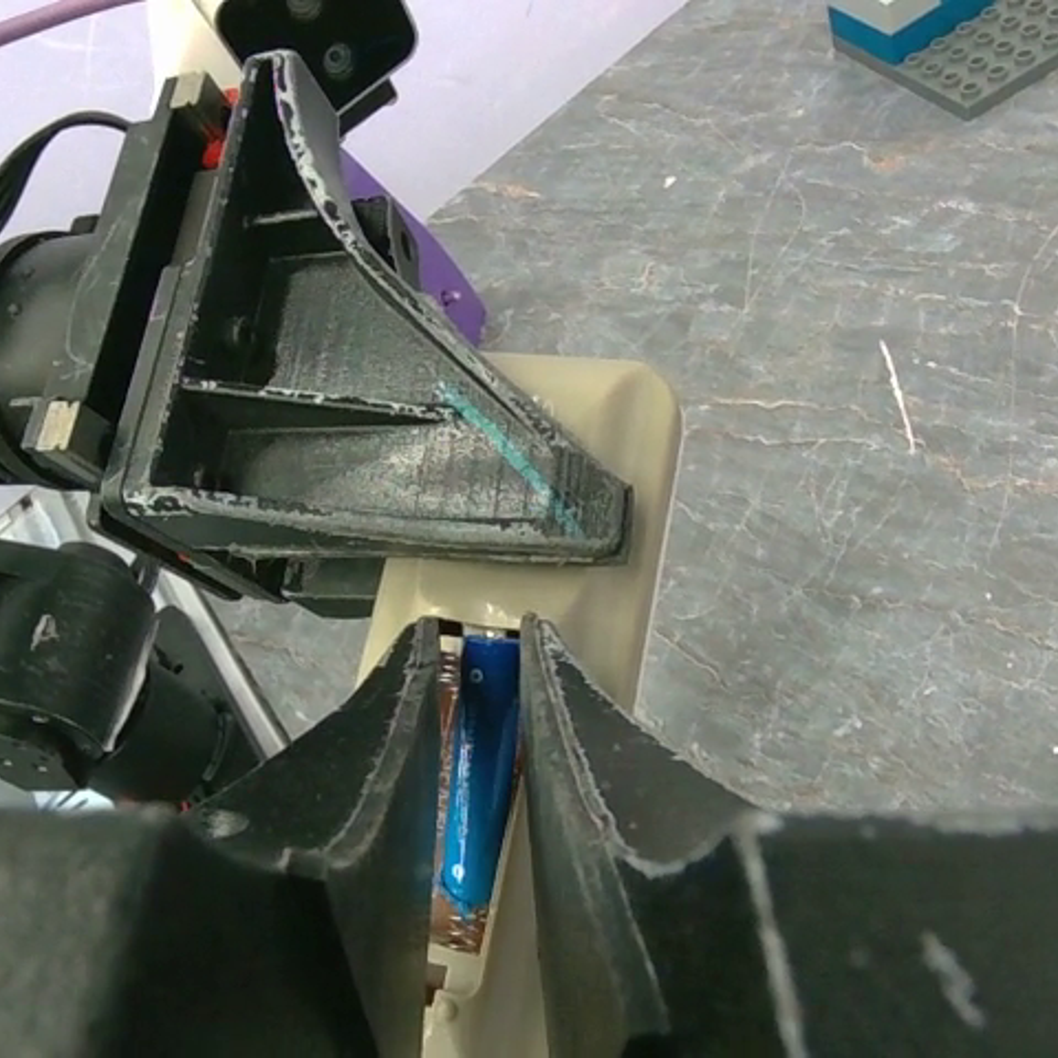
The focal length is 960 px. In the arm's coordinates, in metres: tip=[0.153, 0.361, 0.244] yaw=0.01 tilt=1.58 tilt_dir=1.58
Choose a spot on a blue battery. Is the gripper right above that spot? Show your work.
Blue battery: at (481, 772)
Spot straight below the gripper: (483, 645)
Gap right in the image ≈ -0.004 m
Gap up in the image ≈ -0.018 m
Image right, in the arm's axes = (cos(yaw), sin(yaw)) = (cos(0.01), sin(0.01)) = (1.000, 0.010)
Image up, in the arm's axes = (-sin(yaw), cos(yaw)) = (-0.010, 1.000)
Move = gap right × image right + gap up × image up = -0.004 × (1.000, 0.010) + (-0.018) × (-0.010, 1.000) = (-0.004, -0.018) m
Target = tip + move = (0.153, 0.361) + (-0.004, -0.018) = (0.149, 0.343) m
Length of the move = √((-0.004)² + (-0.018)²) = 0.018 m
Lined up (within 0.02 m)? 0.018 < 0.02, so yes
